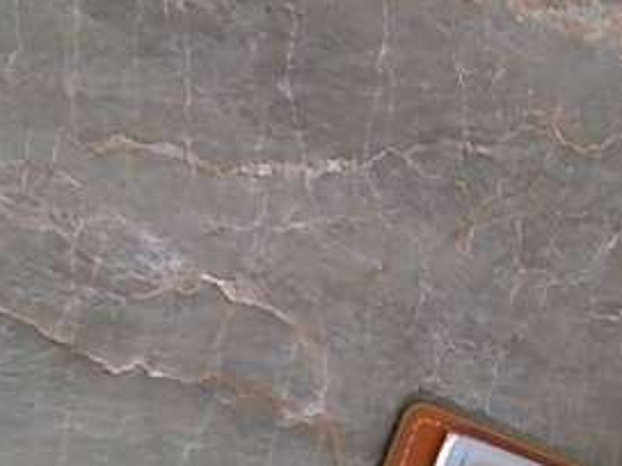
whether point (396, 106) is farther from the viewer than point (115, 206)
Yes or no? Yes
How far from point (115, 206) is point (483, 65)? 0.09 meters
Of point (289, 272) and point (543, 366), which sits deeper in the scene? Point (543, 366)
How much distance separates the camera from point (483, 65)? 0.21 meters
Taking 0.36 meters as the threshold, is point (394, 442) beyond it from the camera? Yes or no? No
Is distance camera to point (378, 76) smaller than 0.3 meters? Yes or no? Yes
